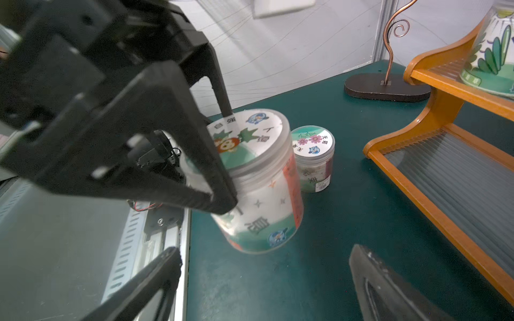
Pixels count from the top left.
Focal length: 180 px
Input: Do we move right or left to line up with the pink-flower jar?
Output: Right
Input: How far does the hand have to reach forward to get level with the pink-flower jar (centimeters)?
Output: 19.5cm
